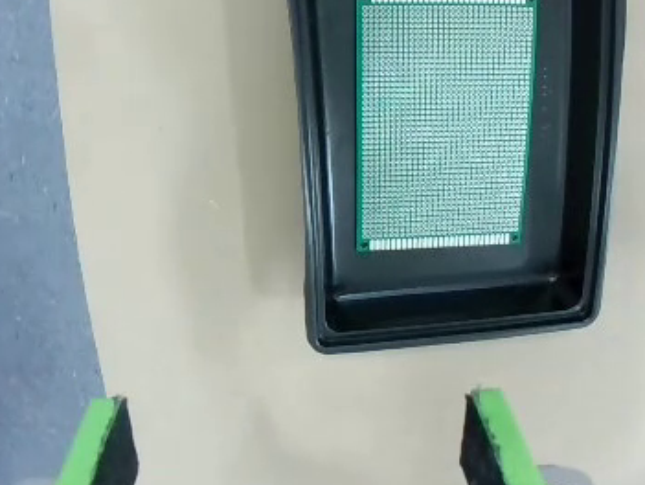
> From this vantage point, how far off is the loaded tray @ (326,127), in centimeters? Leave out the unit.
27.5
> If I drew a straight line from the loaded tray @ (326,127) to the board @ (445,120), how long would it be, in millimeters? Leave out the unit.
54
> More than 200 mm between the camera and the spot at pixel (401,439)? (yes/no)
yes
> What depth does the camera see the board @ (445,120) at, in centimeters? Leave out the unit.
28.5
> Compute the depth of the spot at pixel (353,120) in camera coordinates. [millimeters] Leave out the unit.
282
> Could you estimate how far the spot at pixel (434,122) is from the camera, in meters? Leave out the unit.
0.286
